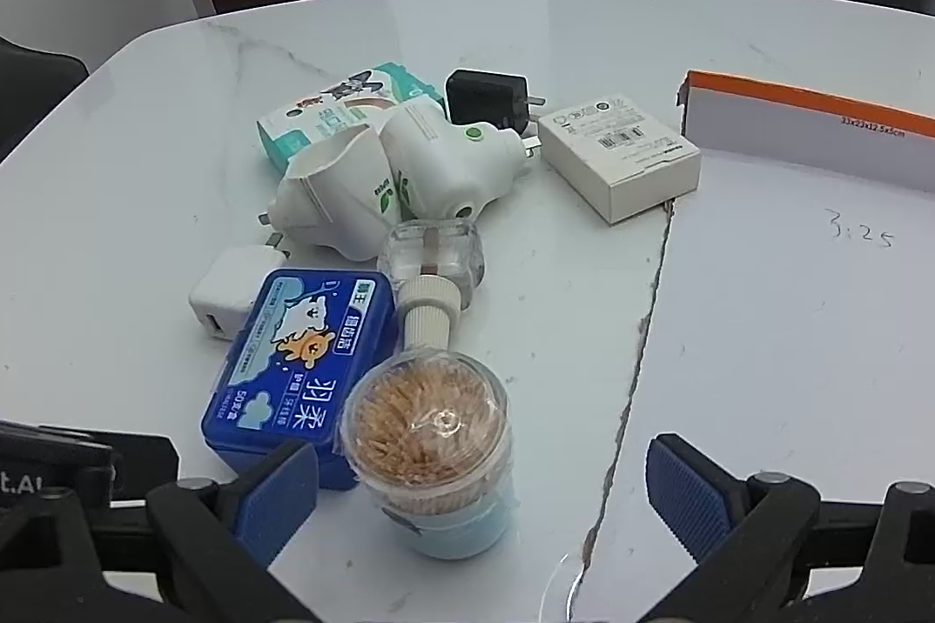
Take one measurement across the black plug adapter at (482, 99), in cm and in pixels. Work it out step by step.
Real size ≈ 5.1 cm
Opposite edges: (445, 92), (531, 108)
Apparent size = √((531 − 445)² + (108 − 92)²) = 87 px
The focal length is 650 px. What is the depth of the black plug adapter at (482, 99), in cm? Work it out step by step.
Depth = focal length × real size ÷ apparent size = 650 × 5.1 ÷ 87 = 38.1 cm
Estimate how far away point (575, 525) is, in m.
0.211
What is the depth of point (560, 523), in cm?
21.2
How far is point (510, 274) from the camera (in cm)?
29.6
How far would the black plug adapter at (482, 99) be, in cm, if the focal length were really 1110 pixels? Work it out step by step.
Depth = focal length × real size ÷ apparent size = 1110 × 5.1 ÷ 87 = 65.1 cm
